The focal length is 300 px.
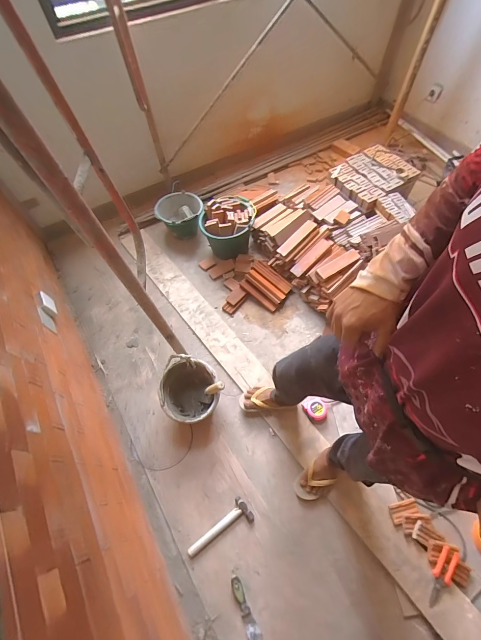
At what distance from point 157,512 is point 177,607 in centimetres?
29.7

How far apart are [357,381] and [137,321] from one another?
1.26 m

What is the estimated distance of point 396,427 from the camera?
0.41 m

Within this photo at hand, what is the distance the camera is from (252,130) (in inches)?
79.04

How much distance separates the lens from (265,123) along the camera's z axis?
2.06m

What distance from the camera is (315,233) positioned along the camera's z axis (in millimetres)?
1516

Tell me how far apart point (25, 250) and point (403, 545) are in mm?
1890

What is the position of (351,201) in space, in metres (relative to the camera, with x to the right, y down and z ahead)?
(0.610, -0.650, 1.621)

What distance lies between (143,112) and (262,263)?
98.9 cm

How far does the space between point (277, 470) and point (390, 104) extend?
2.44 m

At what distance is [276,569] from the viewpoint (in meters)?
1.03

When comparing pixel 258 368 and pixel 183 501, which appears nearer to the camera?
pixel 183 501

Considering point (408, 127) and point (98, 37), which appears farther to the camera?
point (408, 127)

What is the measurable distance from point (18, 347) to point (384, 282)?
37.70 inches

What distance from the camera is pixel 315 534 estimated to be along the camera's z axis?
3.545ft

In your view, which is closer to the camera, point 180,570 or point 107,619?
point 107,619

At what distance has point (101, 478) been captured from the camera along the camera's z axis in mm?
929

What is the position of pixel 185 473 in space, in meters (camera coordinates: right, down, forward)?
(-0.222, 0.619, 1.188)

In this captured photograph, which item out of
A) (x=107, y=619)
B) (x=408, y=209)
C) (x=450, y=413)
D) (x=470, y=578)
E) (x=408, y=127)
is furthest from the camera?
(x=408, y=127)

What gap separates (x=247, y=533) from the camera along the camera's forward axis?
1077 mm

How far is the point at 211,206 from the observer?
5.115 feet

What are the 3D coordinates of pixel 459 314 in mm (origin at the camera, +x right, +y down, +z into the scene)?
(176, -4, 238)

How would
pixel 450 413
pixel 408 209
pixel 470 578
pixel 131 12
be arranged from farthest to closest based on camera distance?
pixel 408 209
pixel 131 12
pixel 470 578
pixel 450 413
